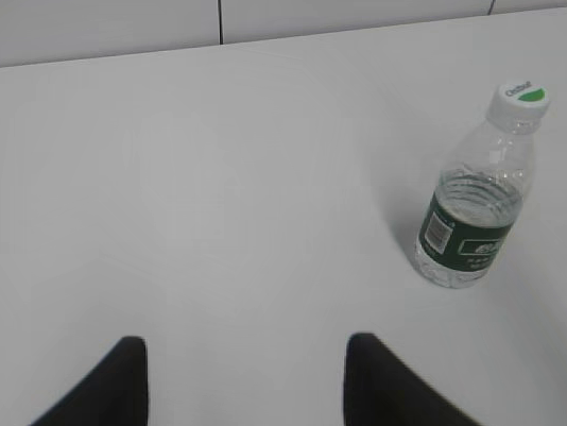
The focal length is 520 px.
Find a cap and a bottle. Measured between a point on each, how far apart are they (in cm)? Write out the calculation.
Cap: at (520, 98), depth ≈ 33.7 cm
Bottle: at (474, 205), depth ≈ 36.6 cm
Gap across the image ≈ 7.0 cm
Depth gap = 36.6 − 33.7 = 2.9 cm
Distance = √(gap across the image² + depth gap²) = √(7.0² + 2.9²) = 7.6 cm
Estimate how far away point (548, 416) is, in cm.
36.3
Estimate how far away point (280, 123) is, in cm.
61.2
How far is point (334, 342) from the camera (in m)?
0.410
